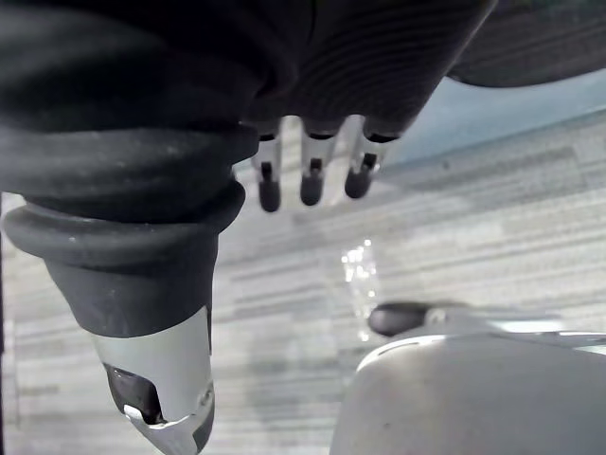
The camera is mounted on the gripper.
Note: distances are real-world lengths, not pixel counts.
range the spot at [316, 210] to the spot at [107, 265] ... 54.7 centimeters
camera range to the spot at [172, 311] ... 7.0 centimeters
range the spot at [485, 399] to the spot at [203, 118] ... 20.2 centimeters
the spot at [127, 294] to the spot at [122, 107] dist ... 3.9 centimeters
the spot at [485, 399] depth (from camera) ... 16.2 centimeters
the spot at [127, 294] compared to the spot at [316, 210], nearer ... the spot at [127, 294]
the spot at [122, 107] depth estimate ... 4.4 centimeters
depth at the spot at [107, 265] ... 5.7 centimeters
